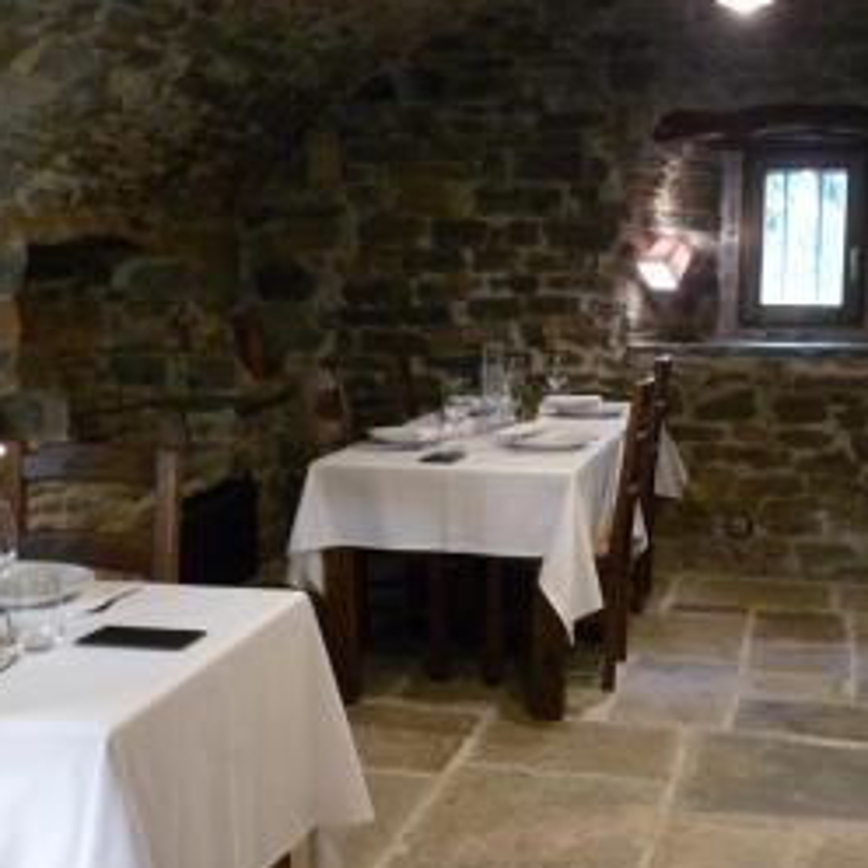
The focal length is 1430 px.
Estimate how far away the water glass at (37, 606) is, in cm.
240.8
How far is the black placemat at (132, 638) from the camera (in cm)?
233.4
